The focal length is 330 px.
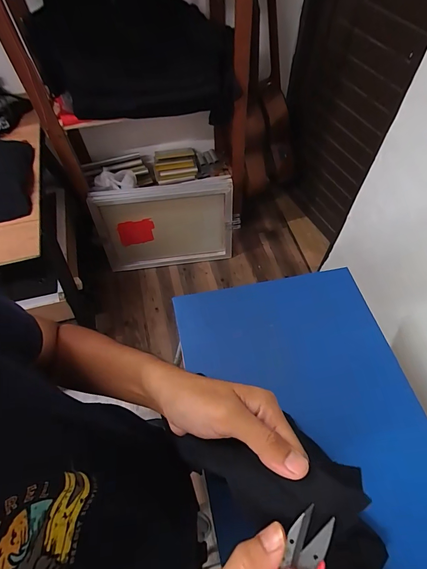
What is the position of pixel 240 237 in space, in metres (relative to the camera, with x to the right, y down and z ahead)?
(0.156, -0.273, 1.895)

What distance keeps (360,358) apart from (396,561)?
39.2cm

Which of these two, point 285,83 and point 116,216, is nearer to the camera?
point 116,216

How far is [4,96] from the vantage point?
1.35 metres

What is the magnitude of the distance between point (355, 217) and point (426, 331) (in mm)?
507

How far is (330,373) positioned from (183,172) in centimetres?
139.0

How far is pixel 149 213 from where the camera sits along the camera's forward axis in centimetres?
162.1

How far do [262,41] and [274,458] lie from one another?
1.60m

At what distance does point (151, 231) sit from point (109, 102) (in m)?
0.64

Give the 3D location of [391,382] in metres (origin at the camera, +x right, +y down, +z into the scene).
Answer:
(0.436, 0.239, 0.797)

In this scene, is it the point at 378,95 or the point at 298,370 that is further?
the point at 378,95

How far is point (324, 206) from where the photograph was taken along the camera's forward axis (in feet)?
6.56

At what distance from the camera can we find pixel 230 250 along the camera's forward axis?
73.16 inches

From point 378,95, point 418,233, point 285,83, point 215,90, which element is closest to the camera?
point 418,233

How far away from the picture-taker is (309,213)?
2064mm

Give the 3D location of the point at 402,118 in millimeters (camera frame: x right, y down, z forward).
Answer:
(569, -499, 976)

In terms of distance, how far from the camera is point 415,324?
1.12 metres

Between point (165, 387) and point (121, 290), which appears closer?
point (165, 387)

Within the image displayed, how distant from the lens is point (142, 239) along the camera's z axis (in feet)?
5.80

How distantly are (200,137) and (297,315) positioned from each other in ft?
4.49

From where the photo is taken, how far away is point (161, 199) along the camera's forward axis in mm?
1563

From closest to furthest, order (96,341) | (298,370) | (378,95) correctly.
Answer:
(96,341)
(298,370)
(378,95)

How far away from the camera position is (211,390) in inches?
9.33
